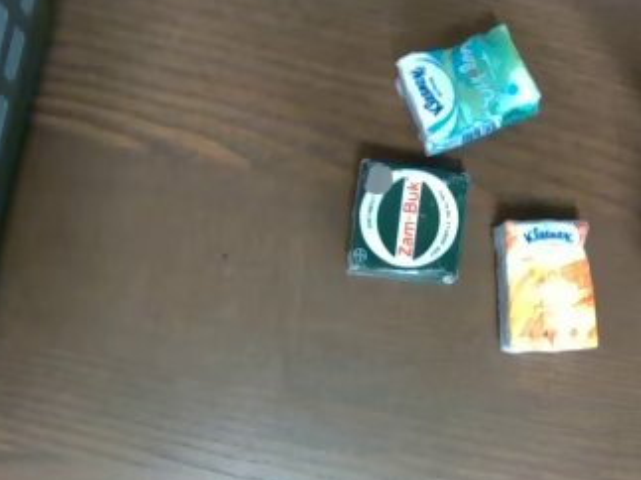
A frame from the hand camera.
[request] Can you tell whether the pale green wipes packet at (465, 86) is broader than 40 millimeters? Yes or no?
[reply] yes
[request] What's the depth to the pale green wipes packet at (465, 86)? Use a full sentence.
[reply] The camera sees the pale green wipes packet at (465, 86) at a depth of 35.7 centimeters.
